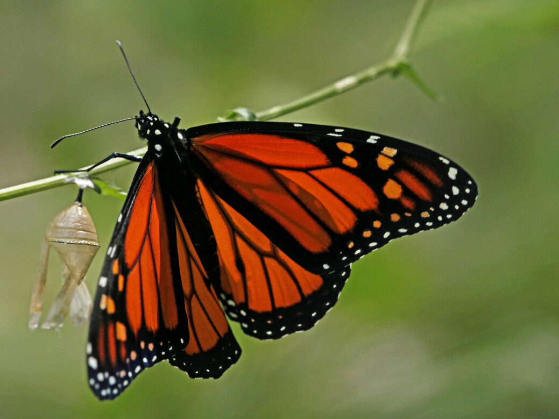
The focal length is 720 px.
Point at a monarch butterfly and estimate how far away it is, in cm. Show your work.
Location: (249, 235)
Edge pixels: (91, 316), (433, 151)
Size in pixels = √((433 - 91)² + (316 - 151)²) = 380 px
True size ≈ 6.5 cm
Depth = focal length × true size / size in pixels = 720 × 6.5 / 380 = 12.3 cm
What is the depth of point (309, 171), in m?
0.12
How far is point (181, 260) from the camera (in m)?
0.12
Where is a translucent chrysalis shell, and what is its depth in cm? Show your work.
Location: (73, 268)
Edge pixels: (55, 327), (77, 201)
Size in pixels = √((77 - 55)² + (327 - 201)²) = 128 px
True size ≈ 2.2 cm
Depth = focal length × true size / size in pixels = 720 × 2.2 / 128 = 12.4 cm
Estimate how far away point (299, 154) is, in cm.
12.1
